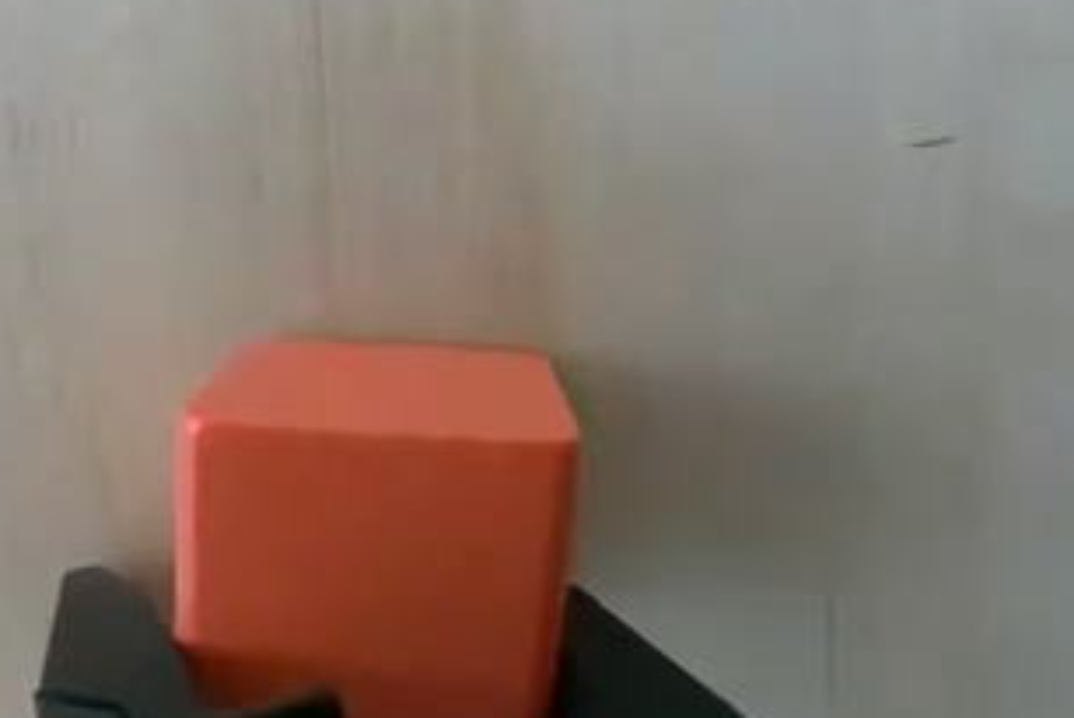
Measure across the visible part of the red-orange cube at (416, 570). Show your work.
True size ≈ 2.9 cm
Edge pixels: (179, 556), (563, 580)
Size in pixels = √((563 - 179)² + (580 - 556)²) = 385 px
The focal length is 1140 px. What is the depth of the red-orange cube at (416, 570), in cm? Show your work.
Depth = focal length × true size / size in pixels = 1140 × 2.9 / 385 = 8.6 cm
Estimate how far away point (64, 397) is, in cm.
10.8
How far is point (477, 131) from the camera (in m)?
0.103
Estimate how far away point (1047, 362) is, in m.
0.110
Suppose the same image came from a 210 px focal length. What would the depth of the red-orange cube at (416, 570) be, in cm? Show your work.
Depth = focal length × true size / size in pixels = 210 × 2.9 / 385 = 1.6 cm
